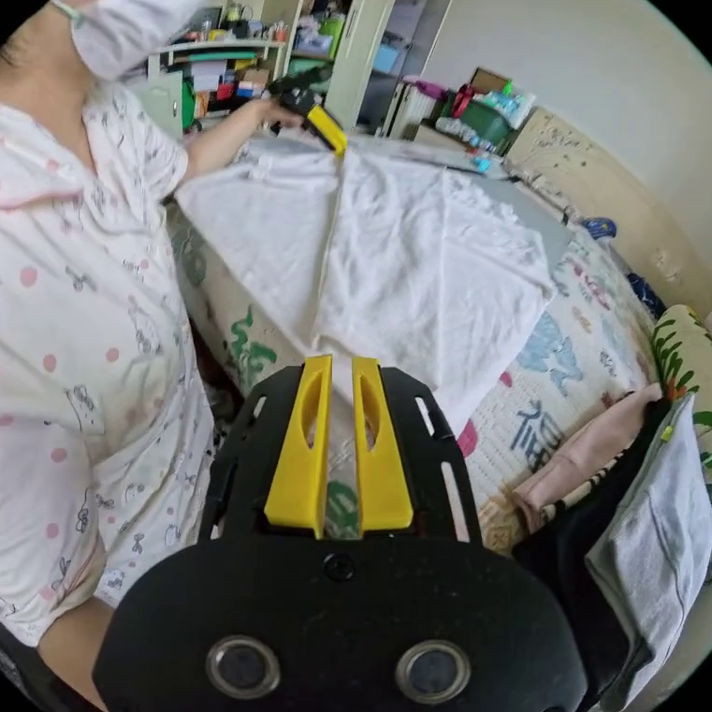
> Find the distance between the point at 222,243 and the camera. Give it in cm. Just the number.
29.9
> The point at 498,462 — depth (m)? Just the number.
0.252
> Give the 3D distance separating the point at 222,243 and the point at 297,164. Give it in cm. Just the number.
29.9
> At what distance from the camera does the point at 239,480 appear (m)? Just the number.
0.064
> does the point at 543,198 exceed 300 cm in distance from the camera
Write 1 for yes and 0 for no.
0
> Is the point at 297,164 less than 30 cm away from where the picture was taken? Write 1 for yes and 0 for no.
0
